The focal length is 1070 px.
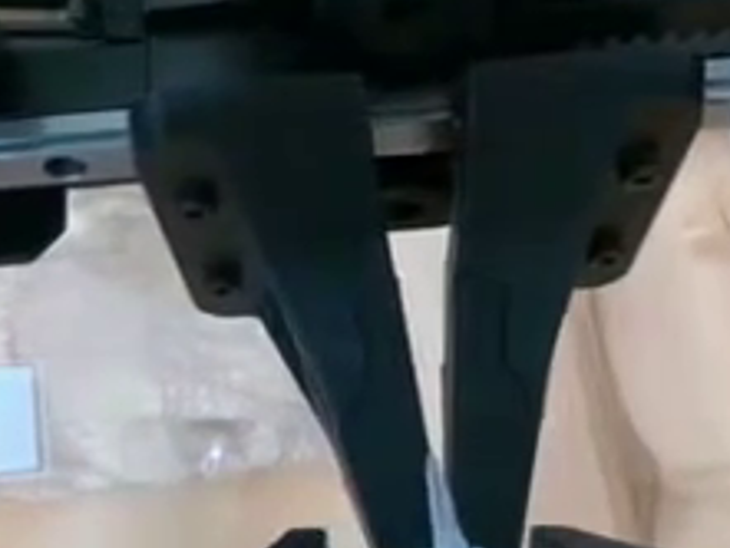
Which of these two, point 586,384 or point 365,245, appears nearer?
point 365,245

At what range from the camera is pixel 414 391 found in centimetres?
13.2

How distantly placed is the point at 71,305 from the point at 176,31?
0.264 m

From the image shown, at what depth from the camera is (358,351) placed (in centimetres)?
13.3

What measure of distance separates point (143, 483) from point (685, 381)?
196 millimetres

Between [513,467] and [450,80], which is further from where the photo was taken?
[450,80]

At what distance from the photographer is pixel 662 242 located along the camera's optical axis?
0.437 metres

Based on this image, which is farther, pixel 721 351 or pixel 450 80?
pixel 721 351

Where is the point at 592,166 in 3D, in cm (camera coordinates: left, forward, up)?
(-2.8, 13.4, 1.3)

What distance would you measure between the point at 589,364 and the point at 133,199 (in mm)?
189

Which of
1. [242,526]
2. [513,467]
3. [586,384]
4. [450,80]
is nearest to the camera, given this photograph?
[513,467]

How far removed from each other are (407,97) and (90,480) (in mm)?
232

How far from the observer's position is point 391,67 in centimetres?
15.0

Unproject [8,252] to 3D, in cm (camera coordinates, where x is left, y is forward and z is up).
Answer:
(6.1, 18.2, 0.4)

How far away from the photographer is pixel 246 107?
0.438 ft

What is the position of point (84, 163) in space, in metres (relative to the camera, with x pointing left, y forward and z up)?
(0.041, 0.157, 0.016)

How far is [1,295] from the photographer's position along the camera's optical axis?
1.286ft

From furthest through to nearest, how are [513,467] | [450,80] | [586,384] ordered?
[586,384] > [450,80] > [513,467]

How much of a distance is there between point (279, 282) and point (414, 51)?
3.8 cm

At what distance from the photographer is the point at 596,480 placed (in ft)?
1.180

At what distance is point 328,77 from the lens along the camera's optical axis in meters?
0.134

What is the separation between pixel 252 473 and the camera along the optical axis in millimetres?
351

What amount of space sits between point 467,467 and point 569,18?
0.208 feet
